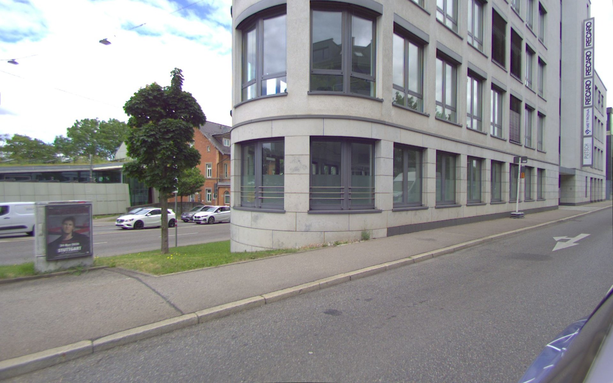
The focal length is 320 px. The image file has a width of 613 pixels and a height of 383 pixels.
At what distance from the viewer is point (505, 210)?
52.4 feet

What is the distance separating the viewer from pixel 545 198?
2095cm

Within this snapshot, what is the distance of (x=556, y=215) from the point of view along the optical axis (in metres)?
16.9

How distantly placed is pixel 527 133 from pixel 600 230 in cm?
878

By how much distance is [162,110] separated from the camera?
1161 centimetres

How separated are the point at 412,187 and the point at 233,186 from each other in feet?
19.5

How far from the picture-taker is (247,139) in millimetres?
9619

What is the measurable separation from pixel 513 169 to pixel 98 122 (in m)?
67.0

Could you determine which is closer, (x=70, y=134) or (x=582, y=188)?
(x=582, y=188)

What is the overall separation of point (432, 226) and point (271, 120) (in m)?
6.59

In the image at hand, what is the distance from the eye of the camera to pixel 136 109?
1123cm

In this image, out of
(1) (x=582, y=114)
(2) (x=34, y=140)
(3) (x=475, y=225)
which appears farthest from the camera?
(2) (x=34, y=140)

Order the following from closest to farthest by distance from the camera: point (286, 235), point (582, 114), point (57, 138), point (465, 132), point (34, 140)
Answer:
point (286, 235) < point (465, 132) < point (582, 114) < point (57, 138) < point (34, 140)

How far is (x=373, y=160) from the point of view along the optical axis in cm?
933

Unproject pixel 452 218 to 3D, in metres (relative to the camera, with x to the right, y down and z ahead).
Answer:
(5.71, 1.11, 12.07)

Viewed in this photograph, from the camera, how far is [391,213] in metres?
9.48

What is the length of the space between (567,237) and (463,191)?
366 centimetres

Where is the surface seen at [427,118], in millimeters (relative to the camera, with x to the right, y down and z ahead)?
(4290, -2289, 10858)

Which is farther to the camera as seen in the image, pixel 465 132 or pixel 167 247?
pixel 167 247

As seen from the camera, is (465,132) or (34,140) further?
(34,140)

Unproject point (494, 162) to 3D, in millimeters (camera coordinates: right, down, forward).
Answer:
(9446, -1219, 15615)

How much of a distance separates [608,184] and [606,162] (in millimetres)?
2781

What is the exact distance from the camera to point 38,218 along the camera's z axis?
5.16 m
